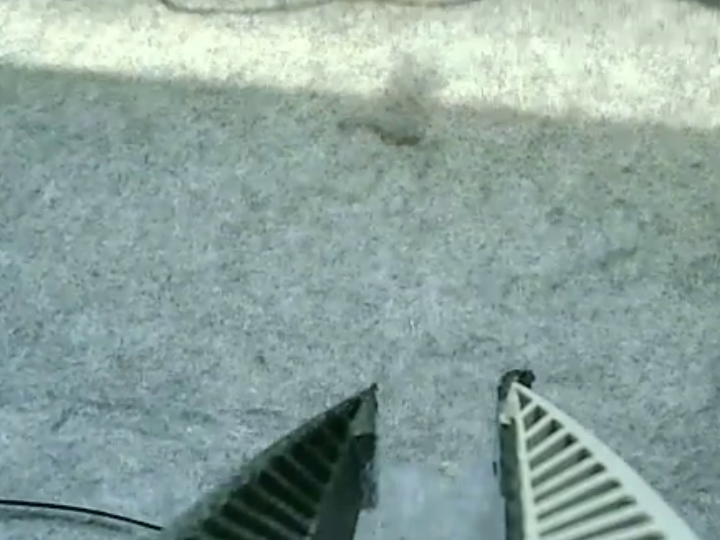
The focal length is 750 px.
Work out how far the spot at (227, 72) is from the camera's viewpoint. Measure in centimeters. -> 30.5 cm.
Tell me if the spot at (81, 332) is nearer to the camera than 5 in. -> No.
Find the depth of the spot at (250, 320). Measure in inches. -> The camera is 10.0 in from the spot at (250, 320).
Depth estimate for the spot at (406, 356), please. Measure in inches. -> That's 9.5 in.
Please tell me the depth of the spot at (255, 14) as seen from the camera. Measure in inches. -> It's 12.5 in away.
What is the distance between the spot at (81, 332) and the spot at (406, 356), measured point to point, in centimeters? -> Somewhere around 11.2 cm.
